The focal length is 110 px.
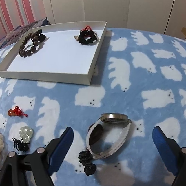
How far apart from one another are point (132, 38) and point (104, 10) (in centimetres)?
78.7

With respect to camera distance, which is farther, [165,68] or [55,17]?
[55,17]

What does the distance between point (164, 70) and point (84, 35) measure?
25.7cm

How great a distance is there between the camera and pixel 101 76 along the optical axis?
0.247 meters

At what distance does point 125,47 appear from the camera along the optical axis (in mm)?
292

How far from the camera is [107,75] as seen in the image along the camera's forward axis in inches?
9.74

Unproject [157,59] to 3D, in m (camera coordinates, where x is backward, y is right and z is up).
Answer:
(-0.257, 0.168, 0.093)

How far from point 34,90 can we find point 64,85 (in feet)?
0.260

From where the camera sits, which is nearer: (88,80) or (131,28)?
(88,80)

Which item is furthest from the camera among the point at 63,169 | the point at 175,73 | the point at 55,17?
the point at 55,17

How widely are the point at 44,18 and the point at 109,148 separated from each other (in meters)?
1.665

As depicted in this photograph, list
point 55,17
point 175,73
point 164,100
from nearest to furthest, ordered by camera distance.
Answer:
point 164,100 < point 175,73 < point 55,17

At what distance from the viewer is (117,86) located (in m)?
0.228

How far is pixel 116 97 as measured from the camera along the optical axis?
21.6 cm

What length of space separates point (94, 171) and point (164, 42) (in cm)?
40.2

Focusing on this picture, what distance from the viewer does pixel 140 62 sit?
0.841ft

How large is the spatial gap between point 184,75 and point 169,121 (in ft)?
0.475

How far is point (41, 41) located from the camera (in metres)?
0.355

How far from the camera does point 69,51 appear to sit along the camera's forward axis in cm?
30.5

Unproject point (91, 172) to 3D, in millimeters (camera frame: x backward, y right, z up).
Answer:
(-129, -6, -109)

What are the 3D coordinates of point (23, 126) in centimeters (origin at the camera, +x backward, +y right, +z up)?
(-20.0, -15.2, -6.9)

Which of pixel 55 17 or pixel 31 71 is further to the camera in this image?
pixel 55 17

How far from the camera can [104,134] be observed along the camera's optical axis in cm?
18.2
